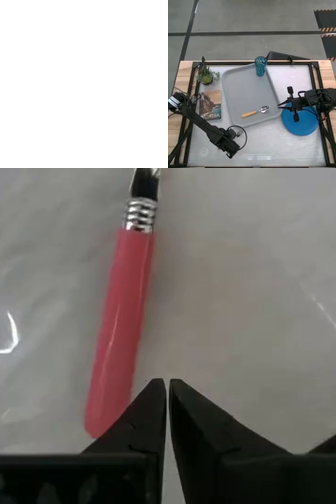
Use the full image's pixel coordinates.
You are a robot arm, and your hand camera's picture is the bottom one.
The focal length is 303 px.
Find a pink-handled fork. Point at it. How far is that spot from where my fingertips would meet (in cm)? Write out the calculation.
Where the fingertips would meet: at (168, 391), depth ~ 11.0 cm
Pink-handled fork: at (119, 308), depth ~ 11.9 cm
Ahead = object depth - fingertip depth = 11.9 - 11.0 = 0.9 cm
Right of the fingertips ~ -1.8 cm
Down from the fingertips ~ -3.1 cm
Straight-line distance = sqrt(ahead**2 + right**2 + down**2) = sqrt(0.9**2 + (-1.8)**2 + (-3.1)**2) = 3.7 cm
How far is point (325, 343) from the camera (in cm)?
15.9
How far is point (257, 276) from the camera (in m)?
0.134
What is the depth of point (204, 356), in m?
0.151
